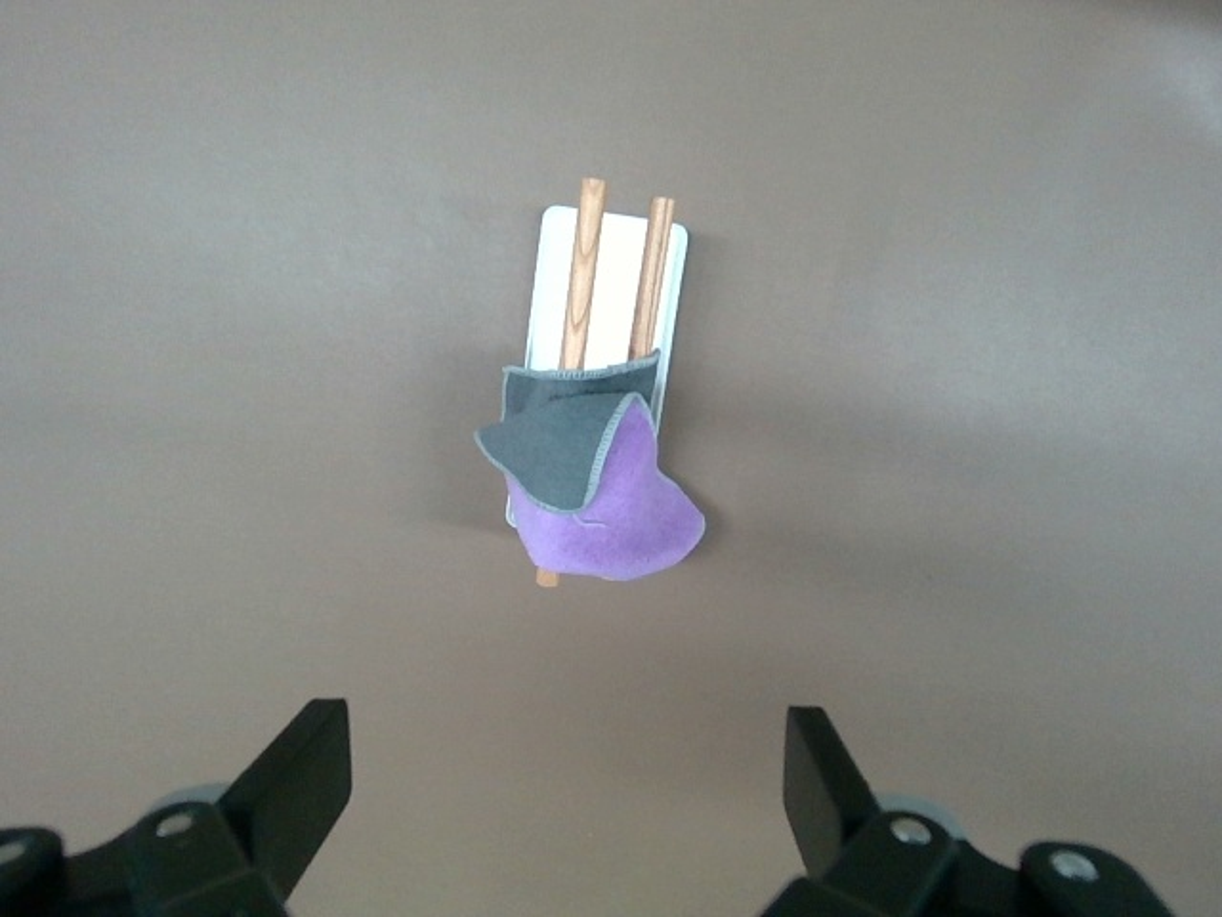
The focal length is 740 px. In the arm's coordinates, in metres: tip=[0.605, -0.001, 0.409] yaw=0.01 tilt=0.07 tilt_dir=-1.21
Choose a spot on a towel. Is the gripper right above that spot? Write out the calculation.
Towel: pixel (611, 520)
Going straight down, the gripper lands at: (589, 504)
Error right in the image ≈ 0.013 m
Error up in the image ≈ -0.015 m
Image right, in the arm's axes = (cos(yaw), sin(yaw)) = (cos(0.01), sin(0.01)) = (1.000, 0.010)
Image up, in the arm's axes = (-sin(yaw), cos(yaw)) = (-0.010, 1.000)
Move = error right × image right + error up × image up = 0.013 × (1.000, 0.010) + (-0.015) × (-0.010, 1.000) = (0.013, -0.015) m
Goal = tip + move = (0.605, -0.001) + (0.013, -0.015) = (0.618, -0.016) m
Distance to move = √(0.013² + (-0.015)²) = 0.01985 m
Lined up (within 0.02 m)? 0.01985 < 0.02, so yes
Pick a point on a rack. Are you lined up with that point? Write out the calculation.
Rack: pixel (554, 277)
Going straight down, the gripper lands at: (589, 504)
Error right in the image ≈ -0.025 m
Error up in the image ≈ 0.142 m
Image right, in the arm's axes = (cos(yaw), sin(yaw)) = (cos(0.01), sin(0.01)) = (1.000, 0.010)
Image up, in the arm's axes = (-sin(yaw), cos(yaw)) = (-0.010, 1.000)
Move = error right × image right + error up × image up = -0.025 × (1.000, 0.010) + 0.142 × (-0.010, 1.000) = (-0.026, 0.142) m
Goal = tip + move = (0.605, -0.001) + (-0.026, 0.142) = (0.579, 0.141) m
Distance to move = √((-0.026)² + 0.142²) = 0.144 m
Lined up (within 0.02 m)? 0.144 ≥ 0.02, so no
